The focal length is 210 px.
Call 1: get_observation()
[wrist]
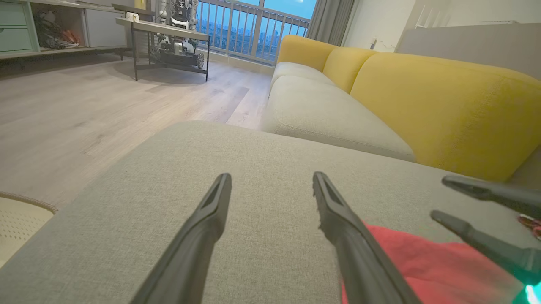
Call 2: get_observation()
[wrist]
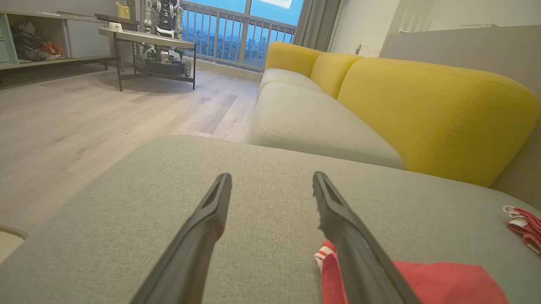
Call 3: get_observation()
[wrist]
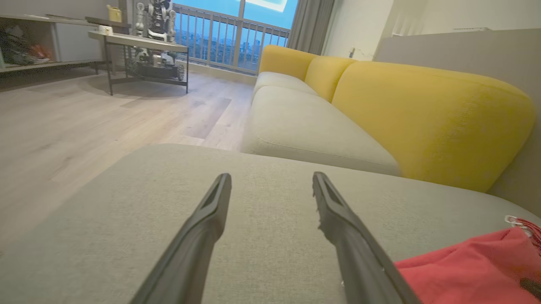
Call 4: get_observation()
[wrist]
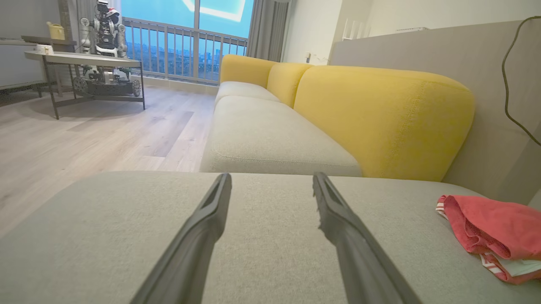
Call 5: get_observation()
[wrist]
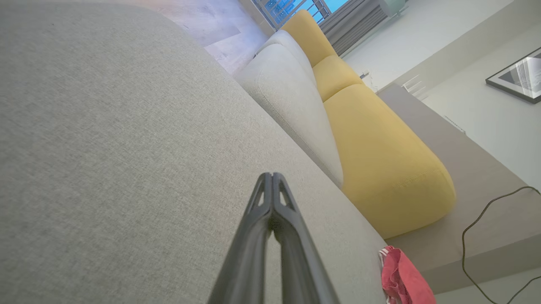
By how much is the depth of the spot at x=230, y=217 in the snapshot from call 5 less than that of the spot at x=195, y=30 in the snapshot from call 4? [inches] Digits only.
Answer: 126.2
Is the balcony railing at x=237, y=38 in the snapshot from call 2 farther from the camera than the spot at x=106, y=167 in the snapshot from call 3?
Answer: Yes
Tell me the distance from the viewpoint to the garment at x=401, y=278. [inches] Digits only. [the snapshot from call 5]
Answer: 16.3
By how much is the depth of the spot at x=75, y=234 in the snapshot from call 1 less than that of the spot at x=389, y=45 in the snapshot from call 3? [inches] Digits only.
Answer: 54.2
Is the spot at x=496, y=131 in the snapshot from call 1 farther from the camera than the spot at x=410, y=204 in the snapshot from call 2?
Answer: Yes
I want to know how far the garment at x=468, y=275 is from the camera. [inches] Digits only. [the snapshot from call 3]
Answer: 7.9
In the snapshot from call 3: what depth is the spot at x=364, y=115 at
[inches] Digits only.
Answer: 43.9
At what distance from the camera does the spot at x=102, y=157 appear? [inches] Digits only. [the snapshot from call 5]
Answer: 6.1
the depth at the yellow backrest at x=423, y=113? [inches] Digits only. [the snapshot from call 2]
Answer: 29.6
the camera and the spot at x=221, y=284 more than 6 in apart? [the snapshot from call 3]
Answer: Yes
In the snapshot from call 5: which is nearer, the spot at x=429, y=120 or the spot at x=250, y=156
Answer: spot at x=250, y=156
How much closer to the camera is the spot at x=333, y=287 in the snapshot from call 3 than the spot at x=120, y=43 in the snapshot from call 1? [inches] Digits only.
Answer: 77.5
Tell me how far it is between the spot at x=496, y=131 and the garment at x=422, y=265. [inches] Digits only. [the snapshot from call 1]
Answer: 28.4
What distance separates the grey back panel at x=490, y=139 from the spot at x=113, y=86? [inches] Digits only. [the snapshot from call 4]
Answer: 125.1
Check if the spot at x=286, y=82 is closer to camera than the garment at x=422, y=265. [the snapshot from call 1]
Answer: No
